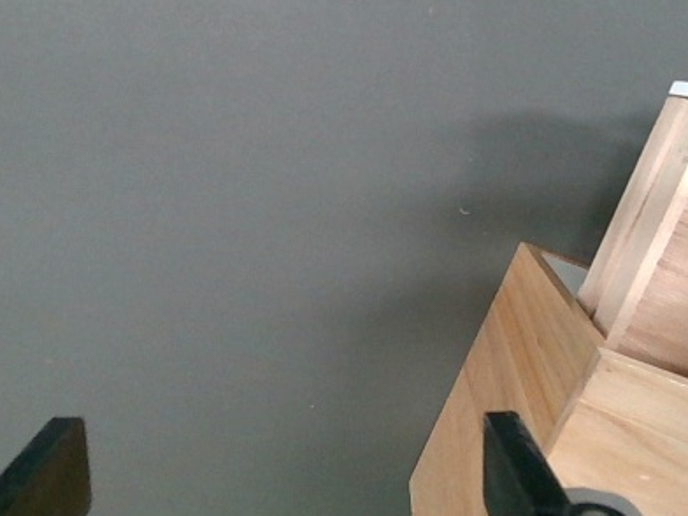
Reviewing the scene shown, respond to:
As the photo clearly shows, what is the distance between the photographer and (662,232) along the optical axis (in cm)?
39.4

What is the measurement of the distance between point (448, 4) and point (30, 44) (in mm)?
341

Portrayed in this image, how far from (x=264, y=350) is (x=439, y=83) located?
28.2 cm

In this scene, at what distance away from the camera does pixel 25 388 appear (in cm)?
64.8

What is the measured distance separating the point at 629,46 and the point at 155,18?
37.7cm

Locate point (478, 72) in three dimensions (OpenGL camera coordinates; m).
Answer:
(0.107, 0.148, -0.535)

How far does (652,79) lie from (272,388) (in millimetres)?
419

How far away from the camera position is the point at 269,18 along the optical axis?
526 millimetres

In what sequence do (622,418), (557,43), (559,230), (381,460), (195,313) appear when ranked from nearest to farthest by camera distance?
(622,418), (557,43), (559,230), (195,313), (381,460)

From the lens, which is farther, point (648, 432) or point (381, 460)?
point (381, 460)

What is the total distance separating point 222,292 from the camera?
607mm

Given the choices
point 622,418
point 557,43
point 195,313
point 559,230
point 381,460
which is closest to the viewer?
point 622,418

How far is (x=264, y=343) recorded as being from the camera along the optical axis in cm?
62.2

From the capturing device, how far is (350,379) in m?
0.631

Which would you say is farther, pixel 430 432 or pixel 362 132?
pixel 430 432

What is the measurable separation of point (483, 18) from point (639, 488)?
0.346 meters

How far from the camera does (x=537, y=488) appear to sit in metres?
0.122

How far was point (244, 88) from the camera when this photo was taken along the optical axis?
0.546 m

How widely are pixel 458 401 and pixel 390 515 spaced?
0.520ft

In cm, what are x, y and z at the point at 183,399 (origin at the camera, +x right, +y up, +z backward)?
(-15.0, -13.1, -64.4)

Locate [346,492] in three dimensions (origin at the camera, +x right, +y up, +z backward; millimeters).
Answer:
(2, -223, -671)

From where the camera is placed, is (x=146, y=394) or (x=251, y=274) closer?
(x=251, y=274)

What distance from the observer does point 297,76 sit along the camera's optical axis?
541 millimetres
